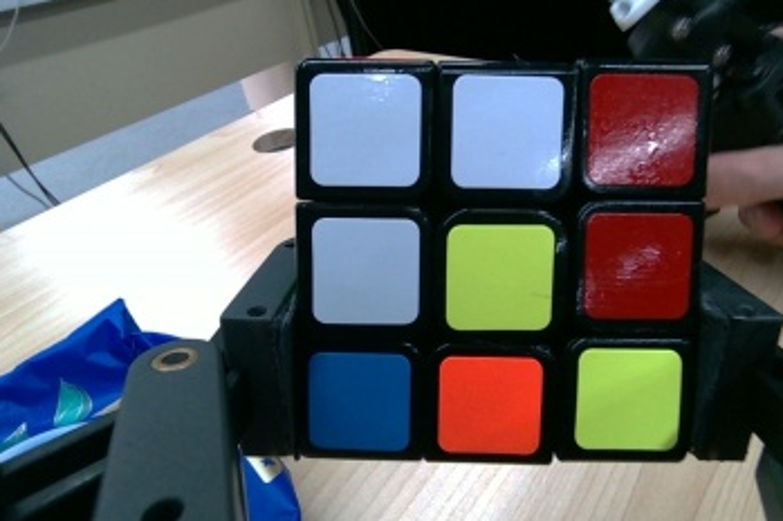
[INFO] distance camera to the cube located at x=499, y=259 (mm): 77
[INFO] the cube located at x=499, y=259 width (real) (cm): 6
